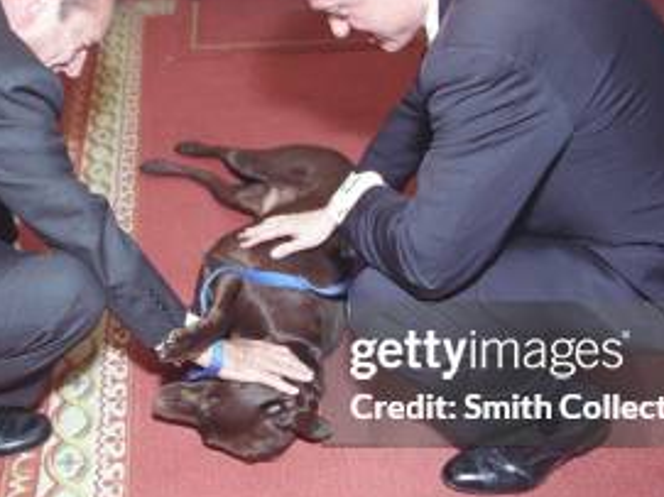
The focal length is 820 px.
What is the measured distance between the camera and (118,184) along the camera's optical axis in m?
2.59

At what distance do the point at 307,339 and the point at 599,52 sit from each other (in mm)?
742

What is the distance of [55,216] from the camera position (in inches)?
51.7

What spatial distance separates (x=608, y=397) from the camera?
5.86 ft

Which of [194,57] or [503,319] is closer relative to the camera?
[503,319]

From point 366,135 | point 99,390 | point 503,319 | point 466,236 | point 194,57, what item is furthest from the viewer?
point 194,57

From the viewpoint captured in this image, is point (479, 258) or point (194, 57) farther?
point (194, 57)

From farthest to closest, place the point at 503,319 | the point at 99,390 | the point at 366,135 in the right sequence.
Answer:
the point at 366,135, the point at 99,390, the point at 503,319

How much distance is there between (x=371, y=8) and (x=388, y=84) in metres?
1.85

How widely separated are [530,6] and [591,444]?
93 cm

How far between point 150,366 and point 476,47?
1.11 metres

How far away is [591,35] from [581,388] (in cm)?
73

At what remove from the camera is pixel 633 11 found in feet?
4.67

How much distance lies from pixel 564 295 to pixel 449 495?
1.54 feet

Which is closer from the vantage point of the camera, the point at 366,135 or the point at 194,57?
the point at 366,135

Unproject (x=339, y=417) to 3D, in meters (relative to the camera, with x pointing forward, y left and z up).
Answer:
(1.86, -0.01, -0.37)

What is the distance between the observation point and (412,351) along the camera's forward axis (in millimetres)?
1662

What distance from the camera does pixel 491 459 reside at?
172 centimetres

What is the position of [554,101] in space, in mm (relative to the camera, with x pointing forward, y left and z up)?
(1296, -324, 221)

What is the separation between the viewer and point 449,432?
1802mm

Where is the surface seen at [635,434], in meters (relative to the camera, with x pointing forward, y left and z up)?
(1.86, -0.61, -0.38)

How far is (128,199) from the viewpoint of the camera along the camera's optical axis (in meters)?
2.52

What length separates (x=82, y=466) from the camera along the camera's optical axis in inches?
67.5
